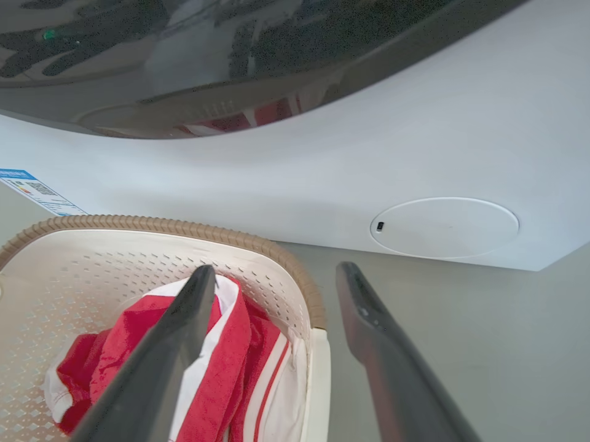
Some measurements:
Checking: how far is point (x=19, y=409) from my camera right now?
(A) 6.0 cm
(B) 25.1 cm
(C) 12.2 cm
B
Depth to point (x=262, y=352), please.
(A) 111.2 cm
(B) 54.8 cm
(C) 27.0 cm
C
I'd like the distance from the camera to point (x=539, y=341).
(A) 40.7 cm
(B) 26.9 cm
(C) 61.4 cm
B
